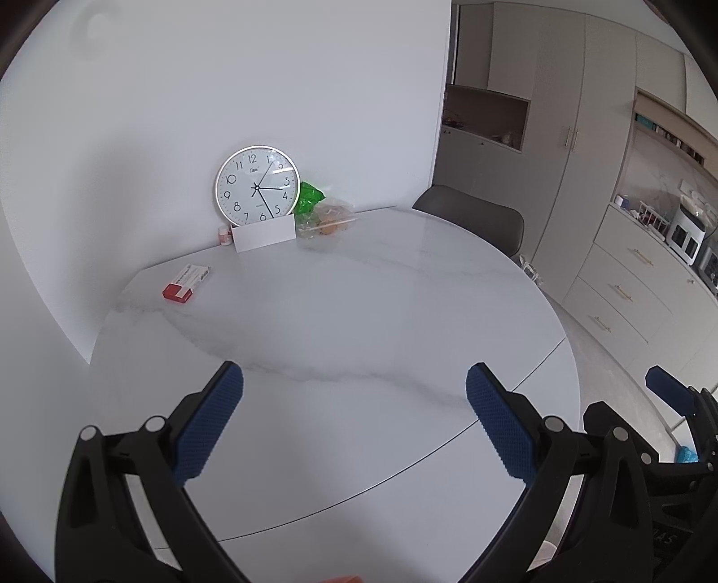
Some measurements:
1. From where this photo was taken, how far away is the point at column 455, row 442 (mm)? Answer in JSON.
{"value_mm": 376}
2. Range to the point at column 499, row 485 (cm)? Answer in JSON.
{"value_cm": 31.2}
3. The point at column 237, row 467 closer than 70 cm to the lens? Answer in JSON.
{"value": true}
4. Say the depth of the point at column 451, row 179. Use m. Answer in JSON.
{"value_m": 2.246}
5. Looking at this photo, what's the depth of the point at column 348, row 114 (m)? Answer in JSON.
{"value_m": 0.731}
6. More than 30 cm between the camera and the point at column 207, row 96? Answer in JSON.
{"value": true}
